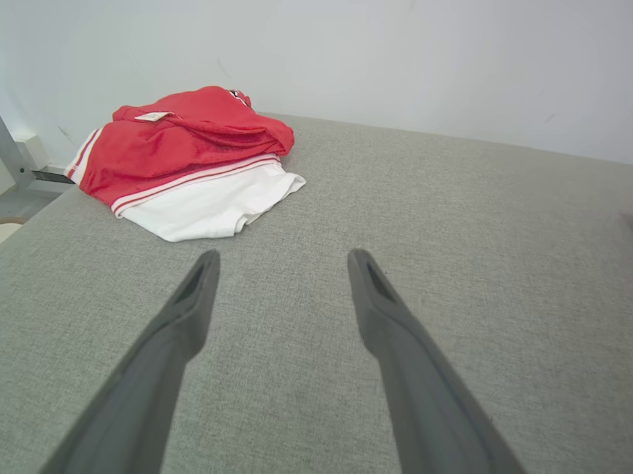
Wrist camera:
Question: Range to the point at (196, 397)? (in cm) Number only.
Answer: 17.2

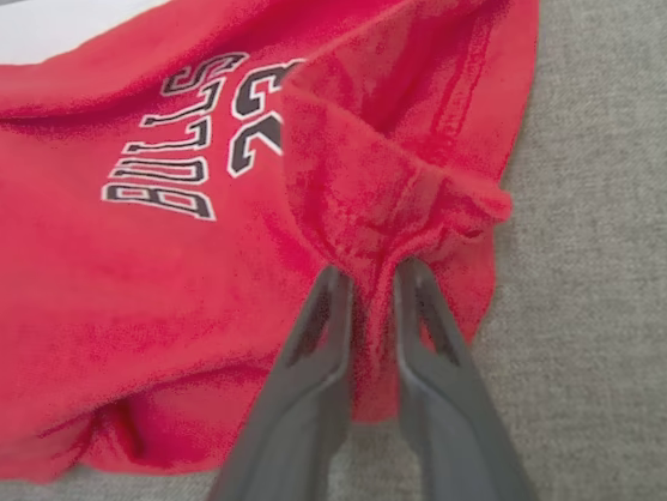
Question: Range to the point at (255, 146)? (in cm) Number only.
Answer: 14.6

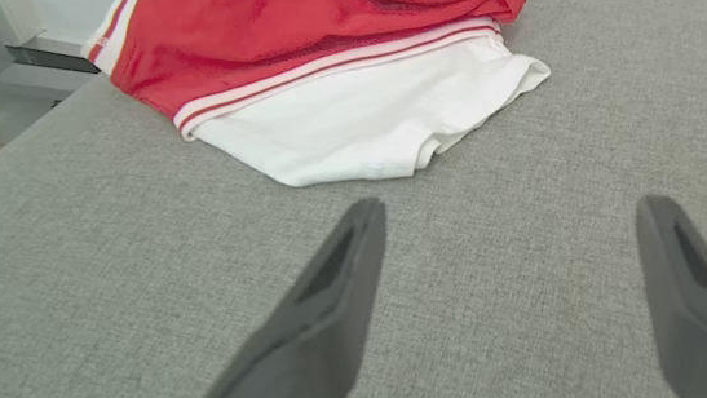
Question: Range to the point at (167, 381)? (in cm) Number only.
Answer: 22.9

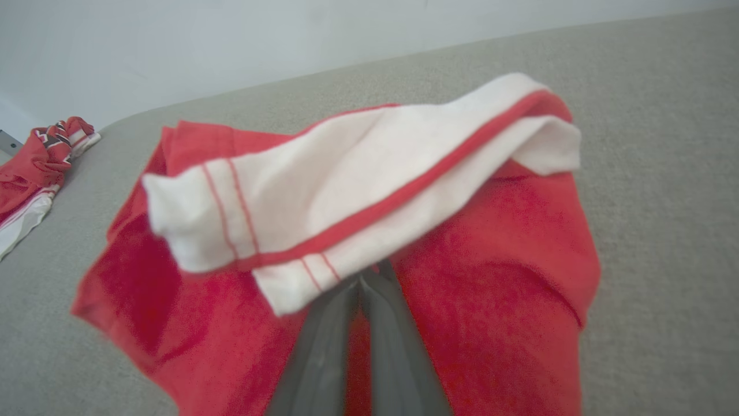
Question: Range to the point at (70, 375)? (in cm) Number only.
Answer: 15.3

